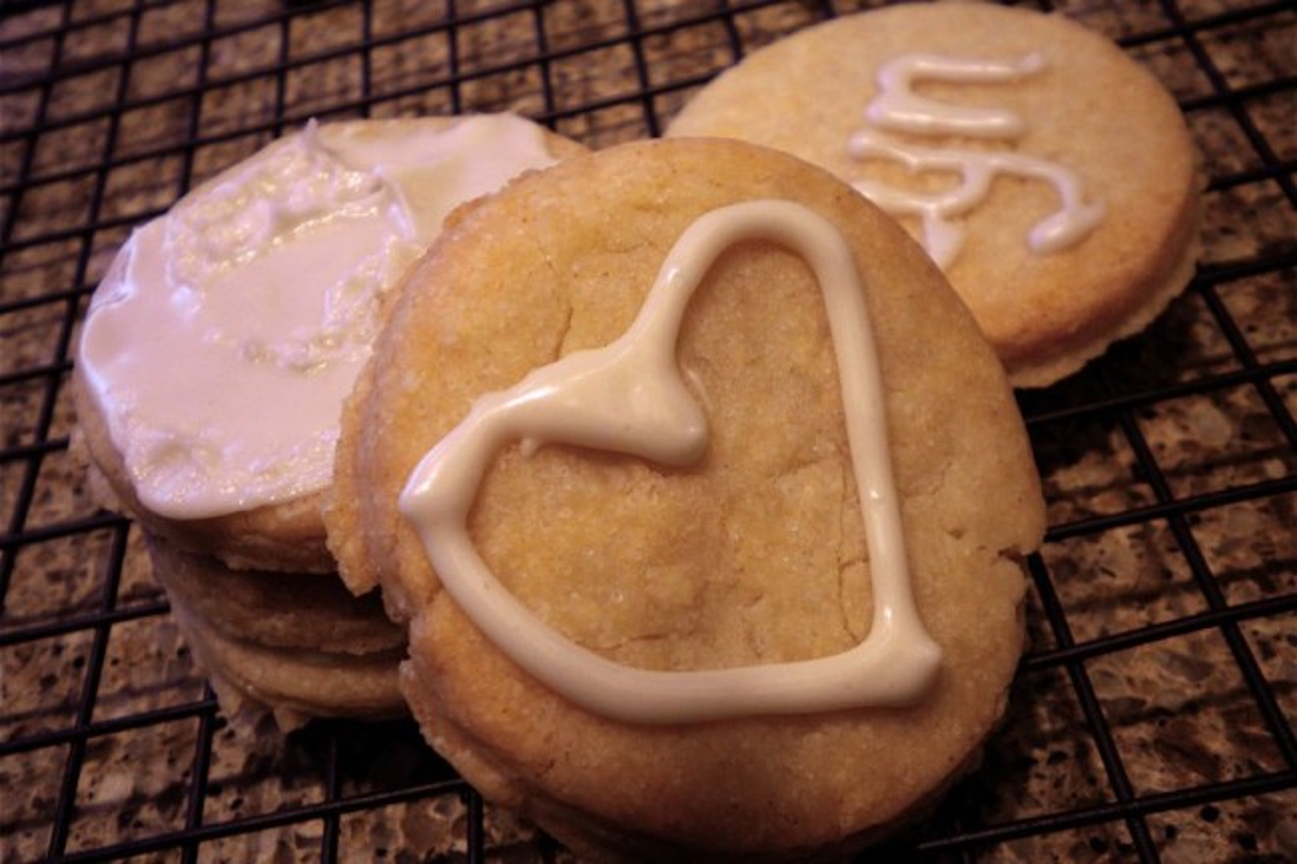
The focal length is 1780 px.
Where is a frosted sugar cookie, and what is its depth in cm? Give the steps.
Pixel: (268, 326)
Edges: (132, 513), (428, 118)
Span in the image = √((428 - 132)² + (513 - 118)²) = 494 px
True span ≈ 5.6 cm
Distance from the camera = focal length × true span / span in the image = 1780 × 5.6 / 494 = 20.2 cm
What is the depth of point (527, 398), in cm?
16.8
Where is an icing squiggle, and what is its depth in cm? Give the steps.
Pixel: (677, 433)
Edges: (629, 330), (757, 713)
Span in the image = √((757 - 629)² + (713 - 330)²) = 404 px
True span ≈ 3.8 cm
Distance from the camera = focal length × true span / span in the image = 1780 × 3.8 / 404 = 16.7 cm
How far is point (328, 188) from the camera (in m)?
0.212
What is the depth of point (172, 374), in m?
0.197
